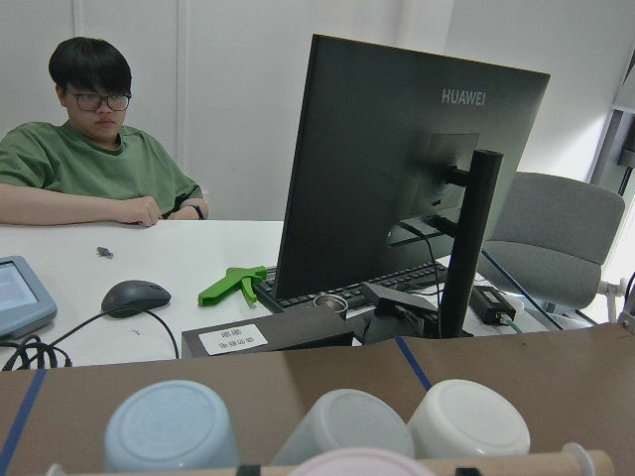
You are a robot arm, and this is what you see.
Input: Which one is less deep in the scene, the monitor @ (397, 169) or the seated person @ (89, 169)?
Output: monitor
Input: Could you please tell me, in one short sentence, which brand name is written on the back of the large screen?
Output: The brand name on the back of the screen is HUAWEI.
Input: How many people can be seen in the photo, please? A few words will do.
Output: One person
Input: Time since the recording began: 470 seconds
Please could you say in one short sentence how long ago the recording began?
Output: The recording began 470 seconds ago.
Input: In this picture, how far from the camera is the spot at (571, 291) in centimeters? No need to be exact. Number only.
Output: 152
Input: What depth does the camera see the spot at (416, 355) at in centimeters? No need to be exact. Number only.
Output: 56
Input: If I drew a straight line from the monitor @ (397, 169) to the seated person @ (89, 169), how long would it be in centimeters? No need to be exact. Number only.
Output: 92
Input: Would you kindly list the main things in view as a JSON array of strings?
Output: ["person", "monitor", "keyboard", "mouse", "green clamp", "cups", "chair", "desk", "black box with white label"]
